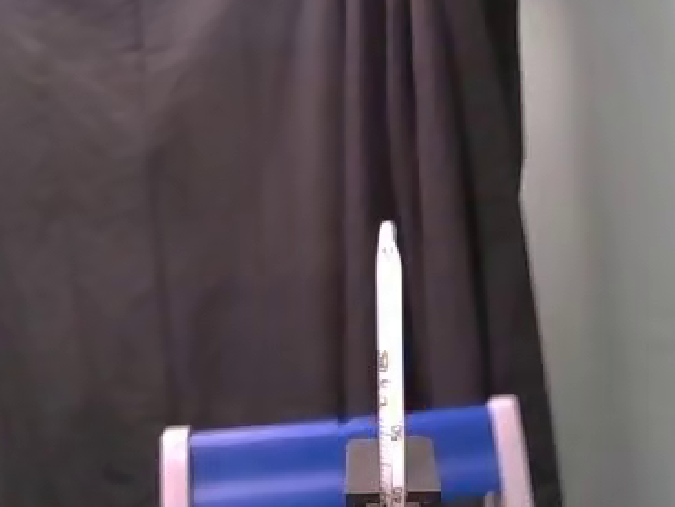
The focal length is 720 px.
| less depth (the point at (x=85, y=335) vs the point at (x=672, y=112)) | the point at (x=672, y=112) |
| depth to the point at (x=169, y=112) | 130 centimeters |
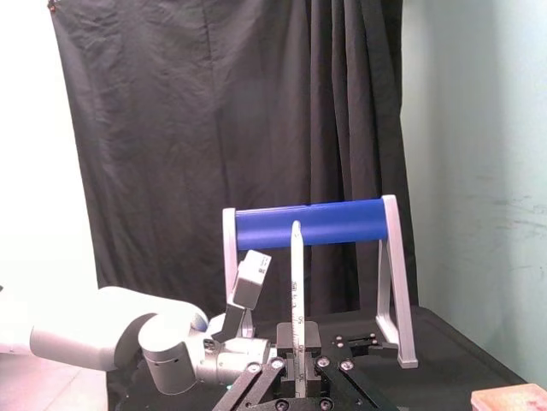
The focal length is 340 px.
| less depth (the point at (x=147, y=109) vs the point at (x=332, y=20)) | the point at (x=332, y=20) |
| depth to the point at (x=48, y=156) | 150 centimeters |
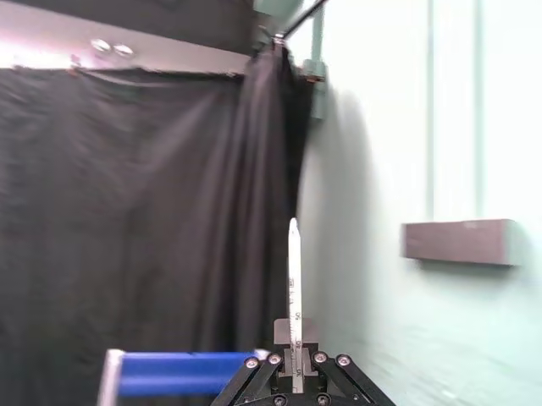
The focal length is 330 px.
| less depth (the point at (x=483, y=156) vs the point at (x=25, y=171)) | the point at (x=483, y=156) |
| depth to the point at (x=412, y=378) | 81 centimeters |
